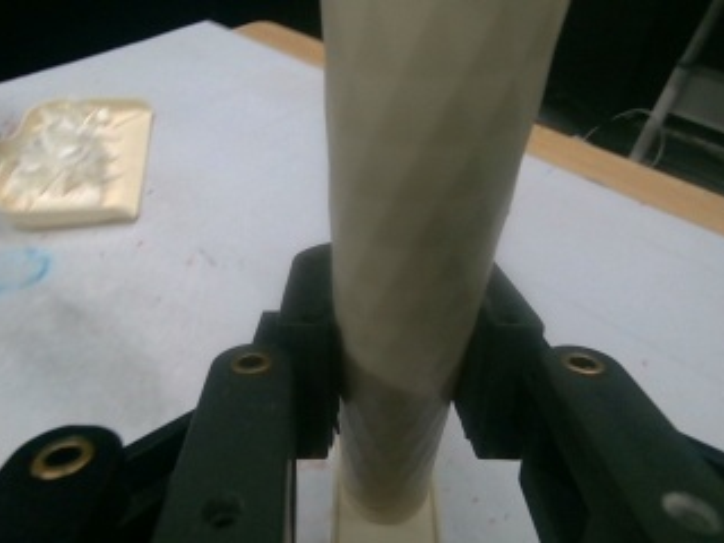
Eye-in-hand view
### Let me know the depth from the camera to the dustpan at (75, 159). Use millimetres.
The depth is 395 mm.

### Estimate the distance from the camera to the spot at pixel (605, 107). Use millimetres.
1690 mm or so.

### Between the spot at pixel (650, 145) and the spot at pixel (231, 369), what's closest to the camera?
Should be the spot at pixel (231, 369).

